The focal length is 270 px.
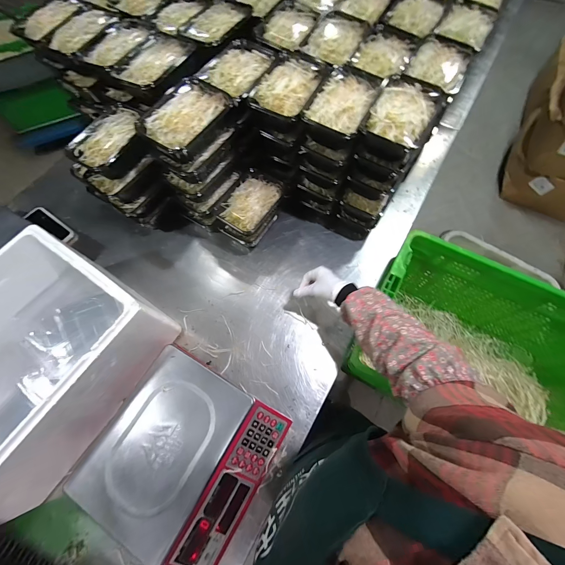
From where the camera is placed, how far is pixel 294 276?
2.388 ft

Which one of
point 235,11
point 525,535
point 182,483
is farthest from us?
point 235,11

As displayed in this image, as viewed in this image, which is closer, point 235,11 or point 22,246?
point 22,246

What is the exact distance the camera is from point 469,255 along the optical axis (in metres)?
0.66

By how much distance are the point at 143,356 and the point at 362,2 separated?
1.01 meters

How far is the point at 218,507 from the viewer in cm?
50.6

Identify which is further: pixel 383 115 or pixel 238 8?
pixel 238 8

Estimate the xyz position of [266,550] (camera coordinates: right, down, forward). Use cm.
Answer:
(-2.0, 32.9, 33.2)

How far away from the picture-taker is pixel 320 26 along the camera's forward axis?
0.63 metres

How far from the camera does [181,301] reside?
72.1 cm

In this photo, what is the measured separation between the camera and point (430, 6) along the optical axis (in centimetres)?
64.9

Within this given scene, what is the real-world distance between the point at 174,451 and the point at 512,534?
504mm

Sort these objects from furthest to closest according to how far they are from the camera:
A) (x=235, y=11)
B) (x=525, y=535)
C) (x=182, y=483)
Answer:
(x=235, y=11), (x=182, y=483), (x=525, y=535)

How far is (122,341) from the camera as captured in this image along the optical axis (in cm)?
49.8

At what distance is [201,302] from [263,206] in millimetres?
304

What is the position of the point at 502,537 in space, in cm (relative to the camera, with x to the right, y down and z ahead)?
(13.8, 16.0, 16.7)

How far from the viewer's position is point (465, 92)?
1015mm

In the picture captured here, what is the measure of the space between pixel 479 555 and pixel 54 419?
592mm

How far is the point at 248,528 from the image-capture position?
541mm

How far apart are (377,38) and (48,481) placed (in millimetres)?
1196

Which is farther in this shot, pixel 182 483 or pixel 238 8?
pixel 238 8

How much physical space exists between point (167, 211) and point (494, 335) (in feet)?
3.67

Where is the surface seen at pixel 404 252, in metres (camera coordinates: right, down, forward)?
(0.309, -0.076, 0.668)
